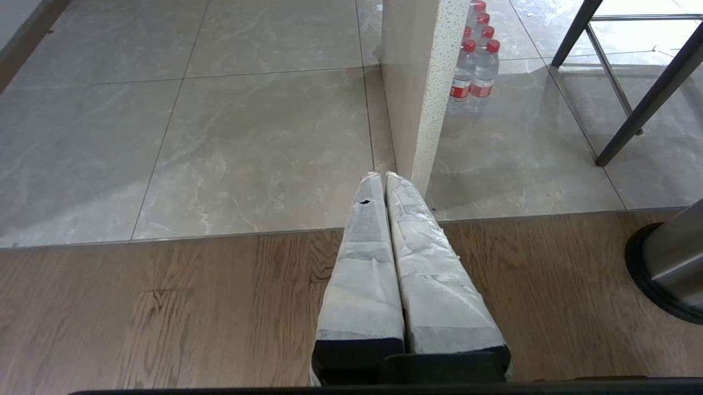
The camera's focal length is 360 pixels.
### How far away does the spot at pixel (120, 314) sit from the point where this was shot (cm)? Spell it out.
Seventy-seven centimetres

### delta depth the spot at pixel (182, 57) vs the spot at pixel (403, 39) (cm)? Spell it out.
Fifty-six centimetres

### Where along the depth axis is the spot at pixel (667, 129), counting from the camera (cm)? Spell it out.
One hundred two centimetres

